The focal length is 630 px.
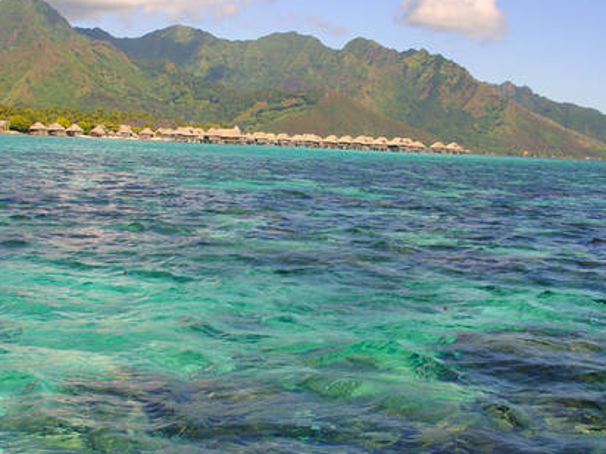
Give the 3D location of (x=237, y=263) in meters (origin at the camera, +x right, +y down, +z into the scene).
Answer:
(-1.60, 0.90, 15.86)

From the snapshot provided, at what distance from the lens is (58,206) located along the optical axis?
2677cm

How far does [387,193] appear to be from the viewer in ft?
142

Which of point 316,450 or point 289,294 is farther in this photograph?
point 289,294

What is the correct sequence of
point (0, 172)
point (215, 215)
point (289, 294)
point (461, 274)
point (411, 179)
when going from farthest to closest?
1. point (411, 179)
2. point (0, 172)
3. point (215, 215)
4. point (461, 274)
5. point (289, 294)

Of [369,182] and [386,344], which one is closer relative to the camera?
[386,344]

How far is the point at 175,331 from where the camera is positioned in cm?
1025

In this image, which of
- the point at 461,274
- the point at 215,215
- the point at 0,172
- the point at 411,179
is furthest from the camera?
the point at 411,179

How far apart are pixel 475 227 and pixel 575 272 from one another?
9.54 metres

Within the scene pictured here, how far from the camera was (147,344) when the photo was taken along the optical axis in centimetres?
954

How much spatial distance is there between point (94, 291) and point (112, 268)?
2.26m

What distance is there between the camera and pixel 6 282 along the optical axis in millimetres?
13040

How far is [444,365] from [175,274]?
7540 millimetres

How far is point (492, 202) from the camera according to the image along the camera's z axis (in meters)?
39.3

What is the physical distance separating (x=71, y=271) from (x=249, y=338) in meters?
6.20

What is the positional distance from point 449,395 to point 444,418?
69 cm

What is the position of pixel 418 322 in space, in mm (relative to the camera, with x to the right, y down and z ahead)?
(2041, 1683, 10979)

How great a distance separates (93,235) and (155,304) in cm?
841

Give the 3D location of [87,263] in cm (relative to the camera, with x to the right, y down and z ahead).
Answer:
(-500, 84, 1528)

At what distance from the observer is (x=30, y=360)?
341 inches

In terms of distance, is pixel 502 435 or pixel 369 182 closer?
pixel 502 435

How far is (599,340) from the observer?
9937mm

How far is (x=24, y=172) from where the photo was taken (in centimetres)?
4619
